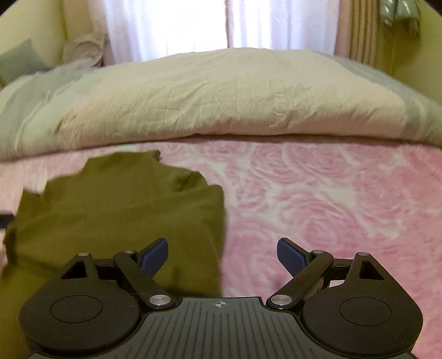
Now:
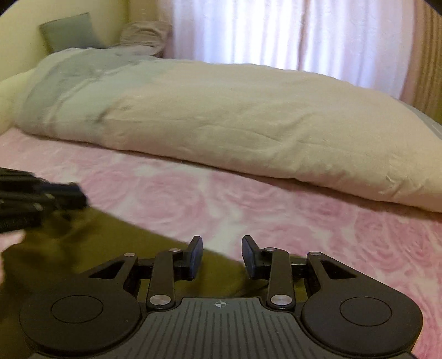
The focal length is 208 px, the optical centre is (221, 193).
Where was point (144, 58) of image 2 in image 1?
[85, 71]
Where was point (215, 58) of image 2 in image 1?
[150, 53]
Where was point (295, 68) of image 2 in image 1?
[225, 46]
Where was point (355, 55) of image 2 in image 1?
[282, 22]
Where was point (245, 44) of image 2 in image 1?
[175, 35]
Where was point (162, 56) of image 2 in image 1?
[102, 63]
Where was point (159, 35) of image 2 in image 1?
[97, 45]
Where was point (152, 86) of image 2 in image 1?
[90, 95]
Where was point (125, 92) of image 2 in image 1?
[71, 105]
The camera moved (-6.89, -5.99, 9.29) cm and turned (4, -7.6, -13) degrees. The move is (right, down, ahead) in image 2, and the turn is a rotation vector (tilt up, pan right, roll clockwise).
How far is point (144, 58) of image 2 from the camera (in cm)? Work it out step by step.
Match in image 1: (85, 71)
Lens distortion: too large to triangulate
Estimated depth ≈ 68.3 cm
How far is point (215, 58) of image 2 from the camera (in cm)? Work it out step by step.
Match in image 1: (150, 53)
Lens distortion: too large to triangulate
Estimated depth ≈ 115.6 cm
